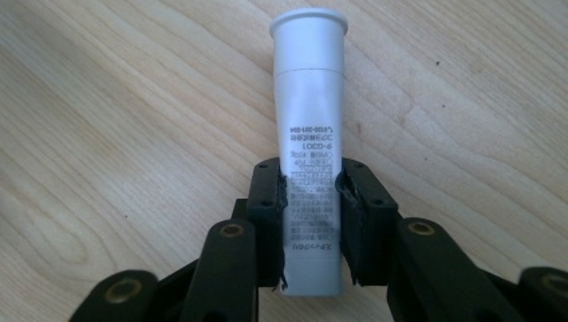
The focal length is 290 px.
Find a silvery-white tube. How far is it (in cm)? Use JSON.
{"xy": [308, 30], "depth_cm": 7.2}
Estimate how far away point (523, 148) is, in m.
0.113
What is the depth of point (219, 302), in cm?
4.9
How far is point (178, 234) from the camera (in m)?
0.110
